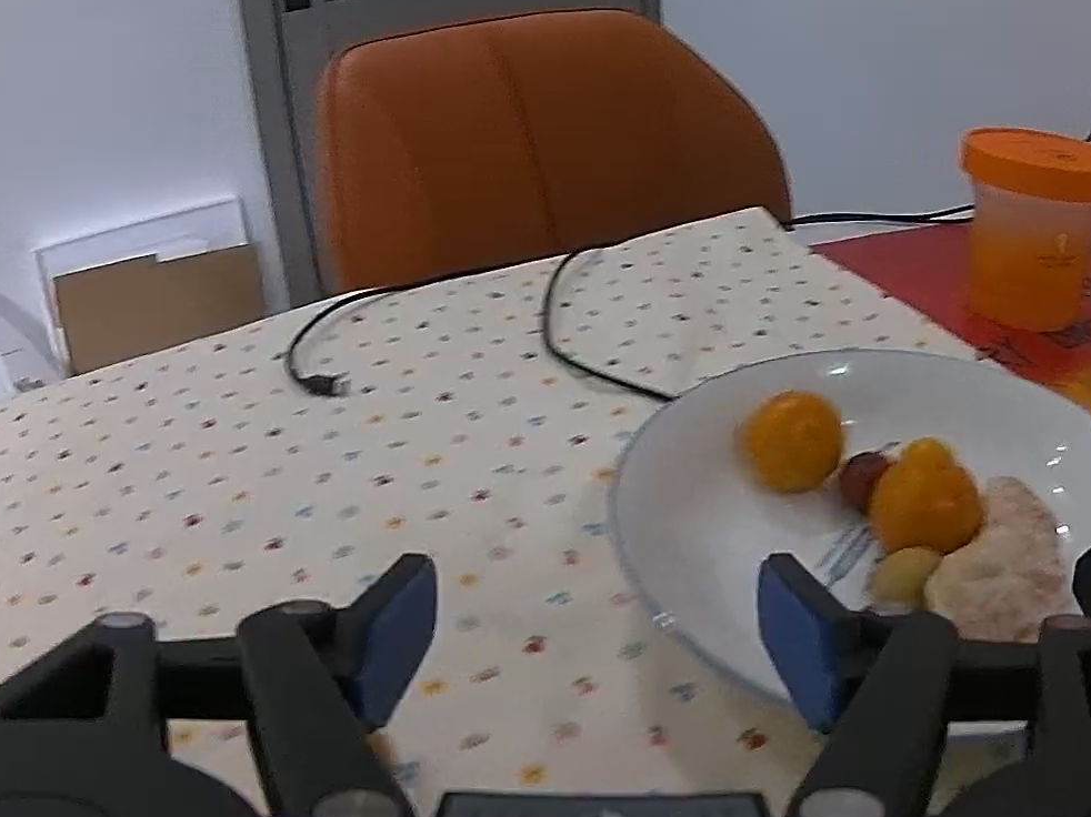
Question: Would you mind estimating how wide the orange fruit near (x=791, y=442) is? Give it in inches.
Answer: 1.6

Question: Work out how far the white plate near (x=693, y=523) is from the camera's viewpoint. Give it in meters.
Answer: 0.294

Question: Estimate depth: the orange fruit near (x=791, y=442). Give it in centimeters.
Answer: 31.0

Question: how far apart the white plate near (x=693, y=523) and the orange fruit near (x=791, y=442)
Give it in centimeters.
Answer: 5.1

